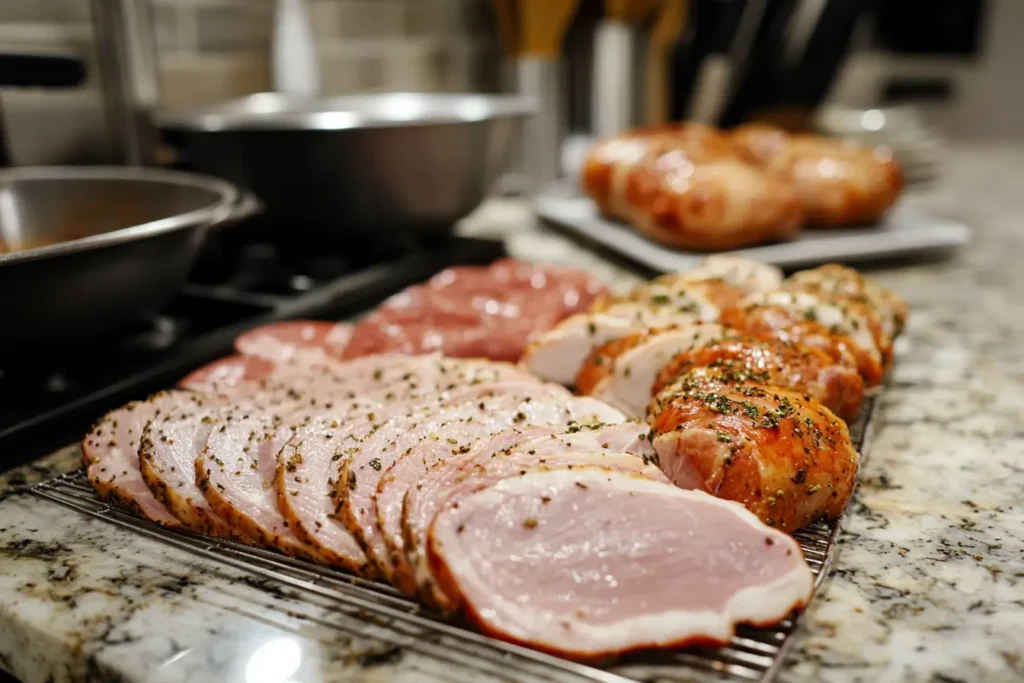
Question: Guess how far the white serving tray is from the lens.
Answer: Maybe 860 mm.

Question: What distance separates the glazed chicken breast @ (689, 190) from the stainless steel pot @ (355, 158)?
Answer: They're about 217 mm apart.

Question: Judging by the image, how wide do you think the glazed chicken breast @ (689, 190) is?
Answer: That'd be about 81 mm.

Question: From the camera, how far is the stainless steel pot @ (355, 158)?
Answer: About 807 mm from the camera.

